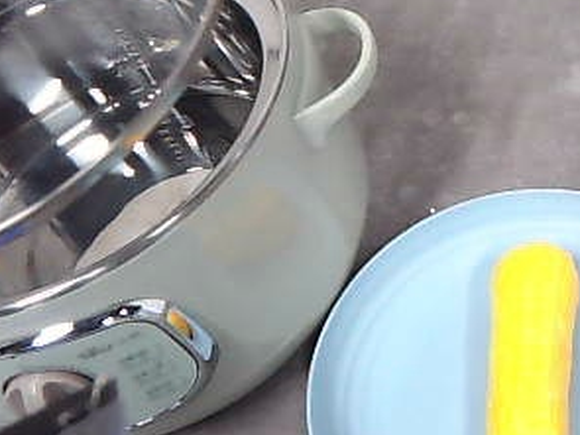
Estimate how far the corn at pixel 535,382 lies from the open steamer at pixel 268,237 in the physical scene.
around 5.2 inches
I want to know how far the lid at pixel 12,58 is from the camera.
around 20.1 inches
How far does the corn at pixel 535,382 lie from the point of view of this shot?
around 14.4 inches
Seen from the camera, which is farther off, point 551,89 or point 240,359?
point 551,89
